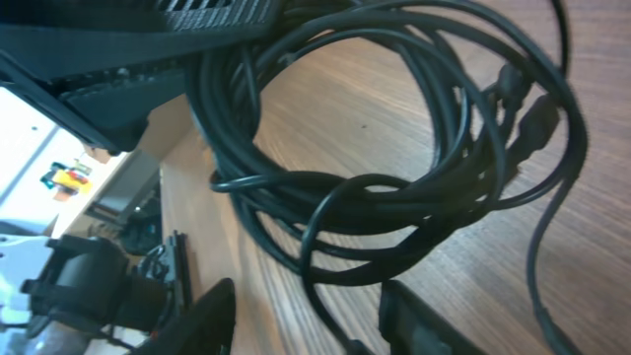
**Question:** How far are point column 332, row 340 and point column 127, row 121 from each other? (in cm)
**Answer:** They're about 22.8 cm apart.

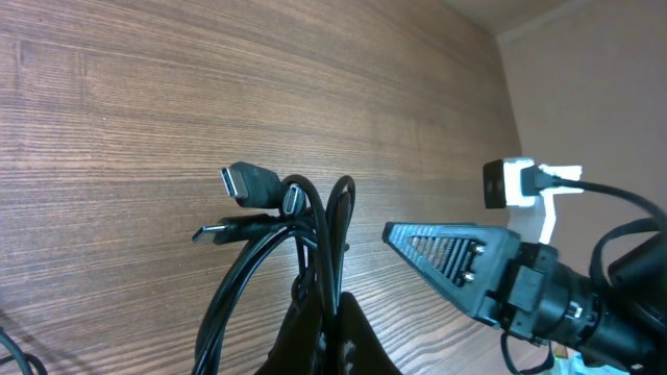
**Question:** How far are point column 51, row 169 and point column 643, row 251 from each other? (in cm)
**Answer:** They're about 40.2 cm apart.

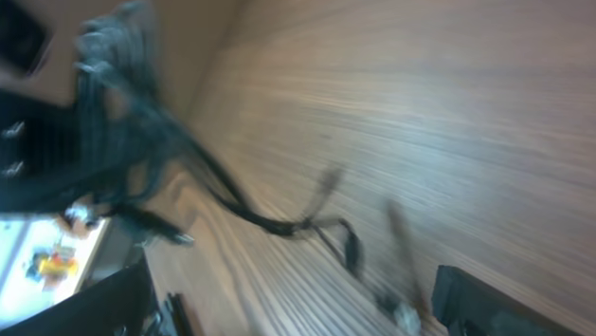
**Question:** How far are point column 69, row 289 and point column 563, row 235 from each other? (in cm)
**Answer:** They're about 218.8 cm apart.

